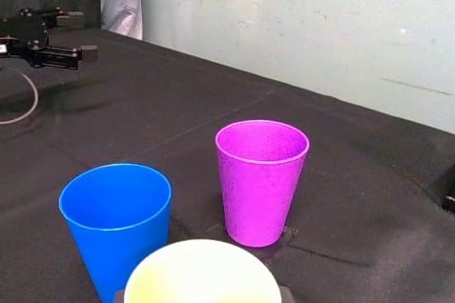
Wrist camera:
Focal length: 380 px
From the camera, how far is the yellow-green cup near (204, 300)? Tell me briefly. Looks like 18.3 centimeters.
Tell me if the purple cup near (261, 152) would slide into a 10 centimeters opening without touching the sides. yes
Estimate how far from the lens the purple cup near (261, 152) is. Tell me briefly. Roughly 30.2 centimeters from the viewpoint.
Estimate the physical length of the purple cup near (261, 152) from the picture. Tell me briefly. 9.5 centimeters or so.
